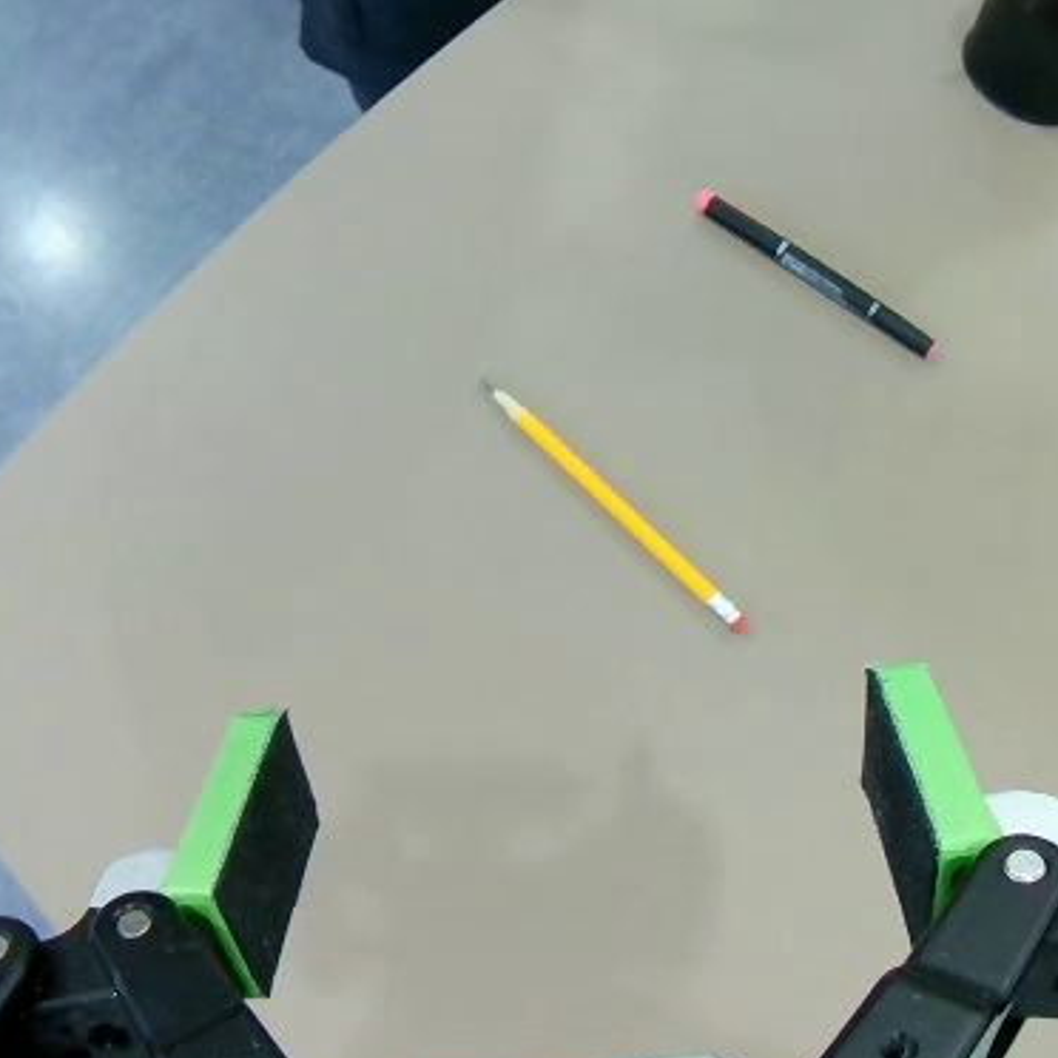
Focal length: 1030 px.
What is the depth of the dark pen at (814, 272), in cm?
49.5
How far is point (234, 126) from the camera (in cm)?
168.1
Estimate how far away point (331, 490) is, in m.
0.457
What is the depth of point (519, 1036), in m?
0.371
